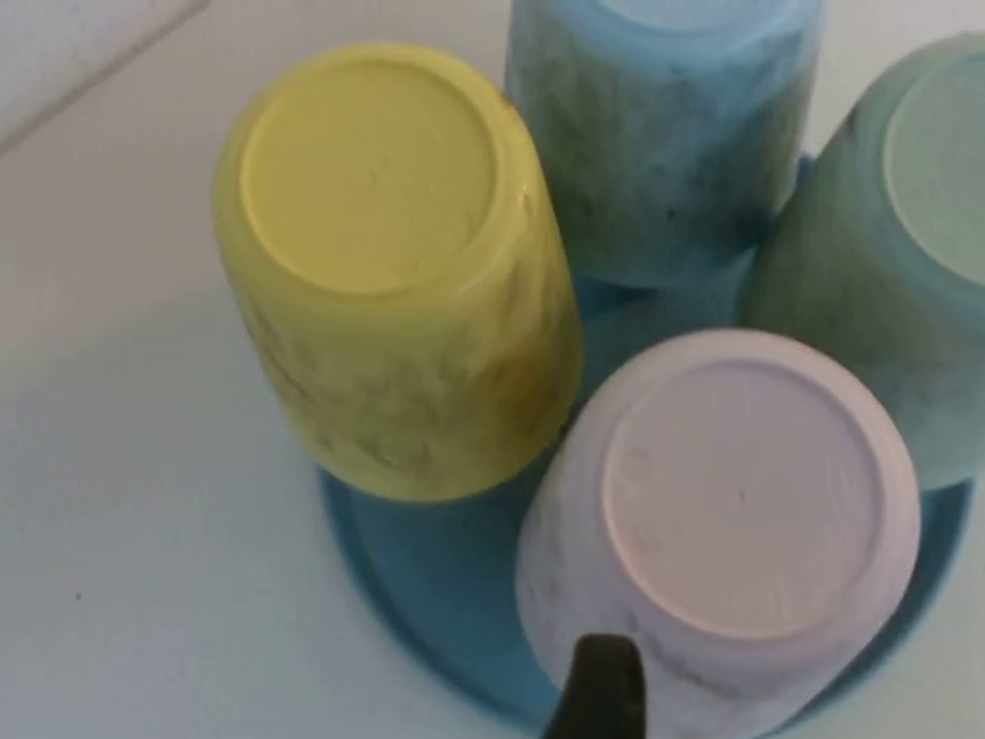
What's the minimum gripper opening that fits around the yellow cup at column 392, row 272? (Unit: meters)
0.060 meters or so.
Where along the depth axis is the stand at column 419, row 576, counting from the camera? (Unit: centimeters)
33.2 centimeters or so.
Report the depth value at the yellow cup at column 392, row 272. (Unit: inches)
7.1 inches or so.
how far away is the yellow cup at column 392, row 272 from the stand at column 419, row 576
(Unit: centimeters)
Around 16.6 centimeters.
